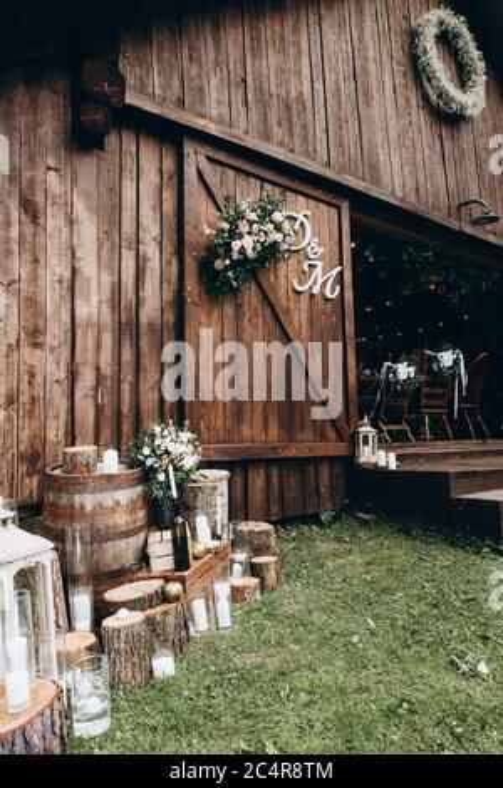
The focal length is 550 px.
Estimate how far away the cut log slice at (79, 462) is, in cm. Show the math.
Endpoints: (61, 460), (98, 460)
Real span ≈ 21.3 cm
Apparent span = 98 - 61 = 37 px
Distance = focal length * real span / apparent span = 550 * 21.3 / 37 = 316.6 cm
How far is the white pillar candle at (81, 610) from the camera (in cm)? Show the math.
Endpoints: (81, 588), (81, 631)
Real span ≈ 22.6 cm
Apparent span = 631 - 588 = 43 px
Distance = focal length * real span / apparent span = 550 * 22.6 / 43 = 289.1 cm
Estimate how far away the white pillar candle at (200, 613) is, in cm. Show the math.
Endpoints: (197, 597), (201, 633)
Real span ≈ 20.5 cm
Apparent span = sqrt((201 - 197)^2 + (633 - 597)^2) = 36 px
Distance = focal length * real span / apparent span = 550 * 20.5 / 36 = 313.2 cm
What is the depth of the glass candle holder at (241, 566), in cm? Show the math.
Endpoints: (240, 552), (240, 578)
Real span ≈ 18.1 cm
Apparent span = 578 - 552 = 26 px
Distance = focal length * real span / apparent span = 550 * 18.1 / 26 = 382.9 cm
